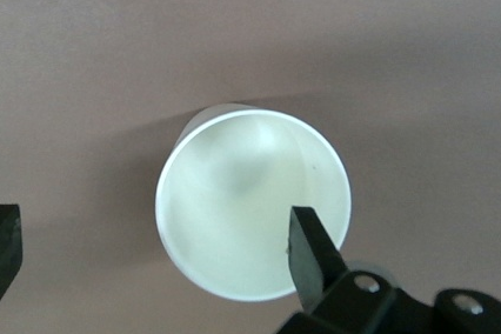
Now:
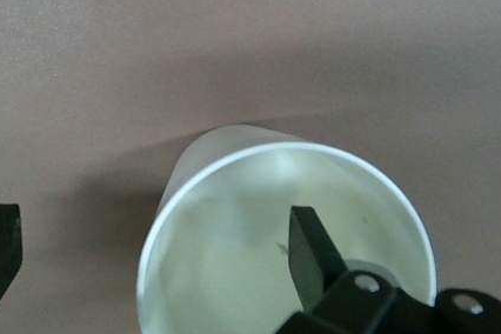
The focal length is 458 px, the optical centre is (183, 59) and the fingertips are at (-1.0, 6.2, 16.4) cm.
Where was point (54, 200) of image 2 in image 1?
[80, 171]
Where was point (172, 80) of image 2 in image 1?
[178, 70]
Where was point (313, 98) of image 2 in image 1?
[287, 82]
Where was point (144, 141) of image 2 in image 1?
[156, 118]
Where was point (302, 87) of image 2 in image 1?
[279, 74]
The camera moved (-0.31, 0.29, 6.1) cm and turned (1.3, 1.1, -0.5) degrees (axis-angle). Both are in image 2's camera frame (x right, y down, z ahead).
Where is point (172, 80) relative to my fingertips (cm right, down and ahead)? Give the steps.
Match in image 1: (178, 70)
Lens distortion: small
Without the rotation = (178, 70) rotated by (-1.3, -1.1, 0.5) degrees = (169, 80)
Disparity in x = 169 - 172 = -3 px, too small to triangulate
Depth ~ 19.6 cm
Right of the camera = (x - centre x) * depth / focal length = (172 - 183) * 19.6 / 458 = -0.5 cm
Down from the camera = (y - centre y) * depth / focal length = (80 - 59) * 19.6 / 458 = 0.9 cm
Offset = (right, down, depth) - fingertips = (-0.5, 0.9, 19.6) - (-1.0, 6.2, 16.4) = (0.5, -5.3, 3.2) cm
Between the fingers? no
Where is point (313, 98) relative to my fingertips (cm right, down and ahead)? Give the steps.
Match in image 1: (287, 82)
Lens distortion: small
Without the rotation = (287, 82) rotated by (-1.3, -1.1, 0.5) degrees = (278, 93)
Disparity in x = 278 - 313 = -35 px
Pixels from centre = 278 - 183 = 95 px
Depth = (focal length * move right - pixels from centre * move ahead) / disparity = (458 * (-0.31) - 95 * 6.1) / (-35) = (-141.98 - 579.5) / (-35) = -721.48 / (-35) = 20.6 cm
Right of the camera = (x - centre x) * depth / focal length = (313 - 183) * 20.6 / 458 = 5.8 cm
Down from the camera = (y - centre y) * depth / focal length = (98 - 59) * 20.6 / 458 = 1.8 cm
Offset = (right, down, depth) - fingertips = (5.8, 1.8, 20.6) - (-1.0, 6.2, 16.4) = (6.8, -4.4, 4.2) cm
Between the fingers? no
